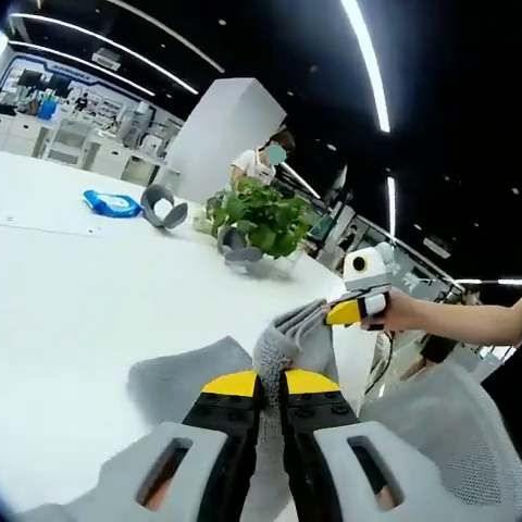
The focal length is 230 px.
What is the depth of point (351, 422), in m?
0.06
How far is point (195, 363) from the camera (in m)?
0.26
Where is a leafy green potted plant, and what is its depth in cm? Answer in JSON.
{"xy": [269, 218], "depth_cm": 72.6}
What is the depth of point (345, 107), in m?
2.68
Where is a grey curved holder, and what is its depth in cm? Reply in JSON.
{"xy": [154, 193], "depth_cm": 62.6}
